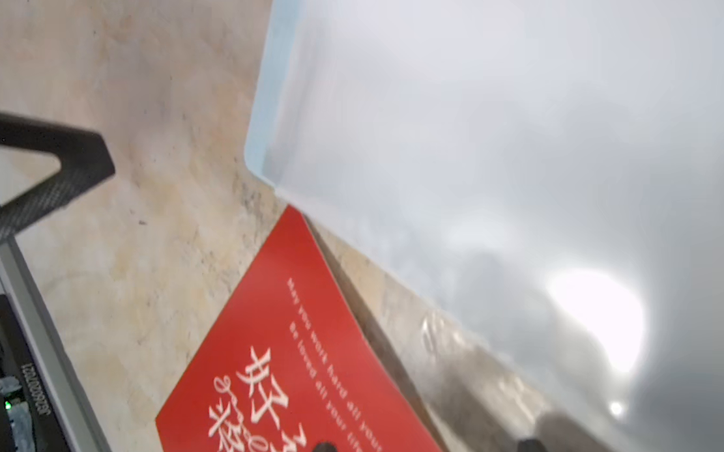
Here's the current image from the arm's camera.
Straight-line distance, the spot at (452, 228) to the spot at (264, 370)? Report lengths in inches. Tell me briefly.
A string stretched from the spot at (452, 228) to the spot at (264, 370) would measure 3.4 in.
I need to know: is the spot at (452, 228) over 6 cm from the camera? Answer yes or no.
yes
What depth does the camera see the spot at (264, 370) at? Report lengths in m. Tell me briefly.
Along the camera's viewing axis, the spot at (264, 370) is 0.154 m out.
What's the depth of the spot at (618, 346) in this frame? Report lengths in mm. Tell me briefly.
Measured from the camera, the spot at (618, 346) is 78 mm away.
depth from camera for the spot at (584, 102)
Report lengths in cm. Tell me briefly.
Relative to the camera, the spot at (584, 102) sits at a depth of 7.8 cm.
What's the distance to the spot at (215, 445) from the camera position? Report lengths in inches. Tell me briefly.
In camera coordinates, the spot at (215, 445) has a depth of 7.1 in.
